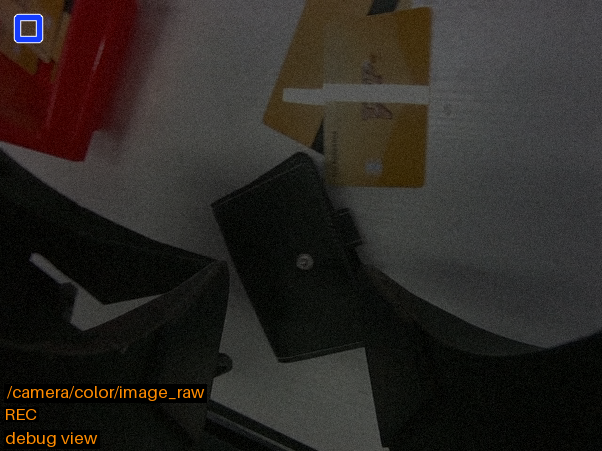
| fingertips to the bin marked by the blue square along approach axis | 8.3 in |
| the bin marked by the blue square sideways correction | left: 7.9 in |
